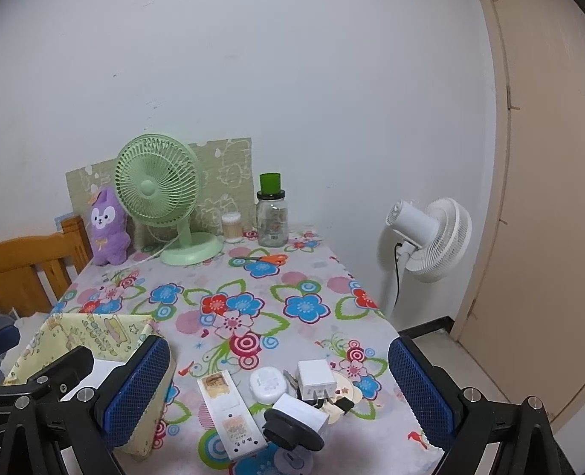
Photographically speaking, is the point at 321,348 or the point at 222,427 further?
the point at 321,348

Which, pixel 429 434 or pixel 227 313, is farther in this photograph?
pixel 227 313

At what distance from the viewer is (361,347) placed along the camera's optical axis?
35.6 cm

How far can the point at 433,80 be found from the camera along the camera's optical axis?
2.420 ft

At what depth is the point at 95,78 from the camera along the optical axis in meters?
0.495

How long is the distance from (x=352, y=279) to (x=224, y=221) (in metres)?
0.376

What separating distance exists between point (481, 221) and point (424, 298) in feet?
1.587

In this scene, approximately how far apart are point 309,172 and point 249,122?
23.6 cm

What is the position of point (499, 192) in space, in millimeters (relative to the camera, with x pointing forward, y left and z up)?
(894, -924, 226)

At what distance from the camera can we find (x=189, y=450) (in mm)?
201

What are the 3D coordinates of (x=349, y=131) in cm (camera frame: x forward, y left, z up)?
(75.9, -18.0, 33.3)

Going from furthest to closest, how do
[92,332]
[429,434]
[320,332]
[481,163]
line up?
[481,163] > [320,332] > [92,332] > [429,434]

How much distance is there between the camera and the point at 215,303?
0.463m

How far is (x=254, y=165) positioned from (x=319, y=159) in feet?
0.640

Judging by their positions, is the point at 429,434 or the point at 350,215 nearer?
the point at 429,434

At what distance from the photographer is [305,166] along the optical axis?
0.772 metres

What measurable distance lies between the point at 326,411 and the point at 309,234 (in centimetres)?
54.9

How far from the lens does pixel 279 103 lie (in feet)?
2.239

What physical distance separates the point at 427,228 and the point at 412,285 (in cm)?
44.5

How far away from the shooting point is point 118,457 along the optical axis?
0.552 feet

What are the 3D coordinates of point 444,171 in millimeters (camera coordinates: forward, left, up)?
(891, -600, 273)

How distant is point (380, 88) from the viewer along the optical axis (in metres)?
0.721

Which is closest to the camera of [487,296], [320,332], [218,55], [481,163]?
[320,332]
